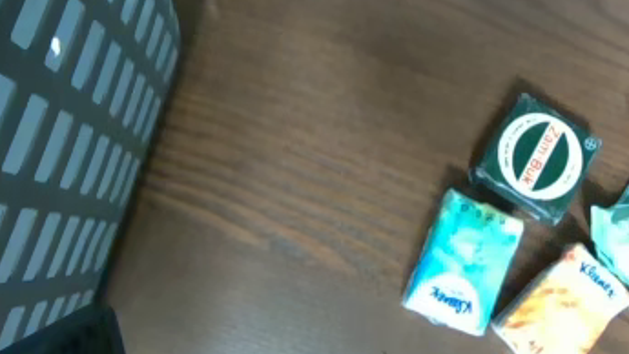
Query: To slide the yellow snack bag @ (x=555, y=320) toward the centre of the photo, which side of it should you push on, left or right?
Result: right
Query: For someone behind the camera facing the same way, is the yellow snack bag @ (x=555, y=320) on their right-hand side?
Result: yes
